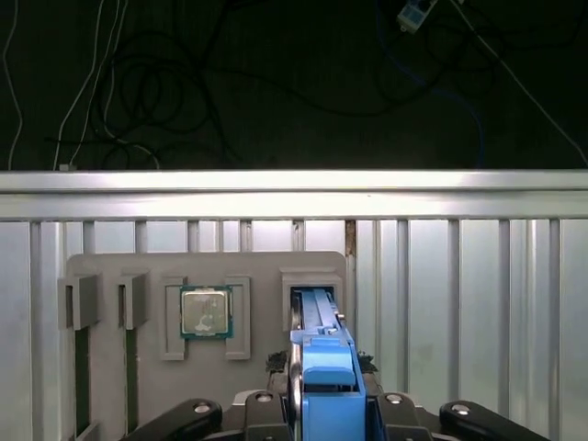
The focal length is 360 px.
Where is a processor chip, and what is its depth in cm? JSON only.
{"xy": [205, 305], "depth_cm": 25.5}
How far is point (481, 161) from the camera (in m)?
1.126
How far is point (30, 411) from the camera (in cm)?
27.3
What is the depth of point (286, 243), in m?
0.276
